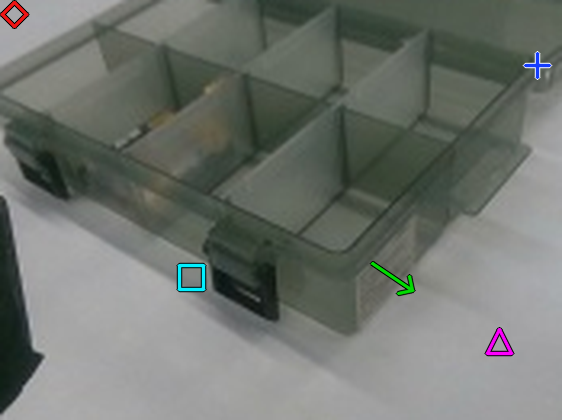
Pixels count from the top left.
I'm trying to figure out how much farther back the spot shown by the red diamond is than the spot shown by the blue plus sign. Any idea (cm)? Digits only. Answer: 19
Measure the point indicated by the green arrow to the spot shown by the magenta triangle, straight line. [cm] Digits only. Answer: 4
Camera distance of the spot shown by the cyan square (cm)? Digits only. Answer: 26
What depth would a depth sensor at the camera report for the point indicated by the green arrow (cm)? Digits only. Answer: 24
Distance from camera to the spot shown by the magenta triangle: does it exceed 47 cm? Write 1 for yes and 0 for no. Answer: 0
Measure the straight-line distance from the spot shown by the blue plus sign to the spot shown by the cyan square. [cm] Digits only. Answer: 16
